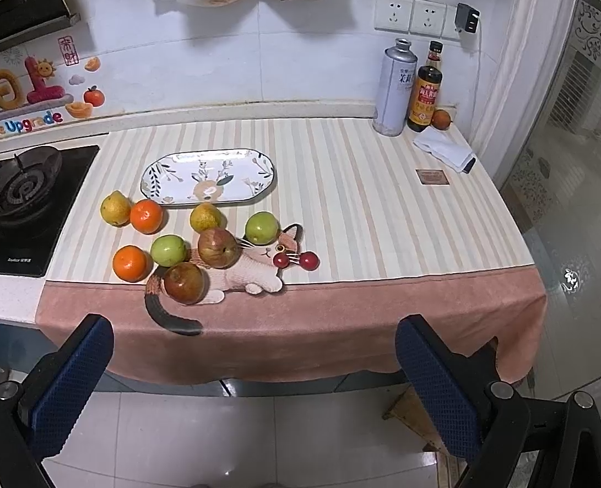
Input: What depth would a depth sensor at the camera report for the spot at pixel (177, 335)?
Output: 49.5 centimeters
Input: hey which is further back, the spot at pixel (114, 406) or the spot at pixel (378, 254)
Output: the spot at pixel (114, 406)
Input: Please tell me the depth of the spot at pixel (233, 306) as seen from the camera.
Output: 52.6 centimeters
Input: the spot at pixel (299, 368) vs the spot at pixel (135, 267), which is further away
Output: the spot at pixel (299, 368)
